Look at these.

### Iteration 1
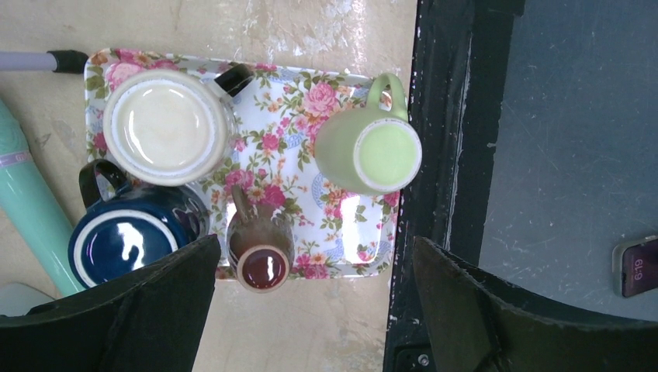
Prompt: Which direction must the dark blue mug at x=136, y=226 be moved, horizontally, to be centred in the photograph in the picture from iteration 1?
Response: right


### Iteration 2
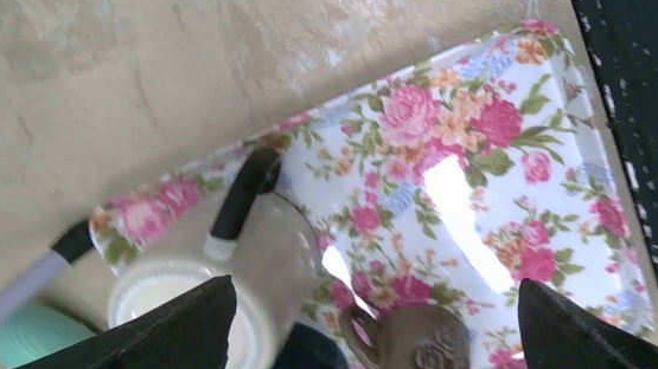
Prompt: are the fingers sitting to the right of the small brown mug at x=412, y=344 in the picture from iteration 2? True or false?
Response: false

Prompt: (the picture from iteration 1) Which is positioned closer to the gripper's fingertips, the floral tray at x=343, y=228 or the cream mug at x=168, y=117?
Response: the cream mug

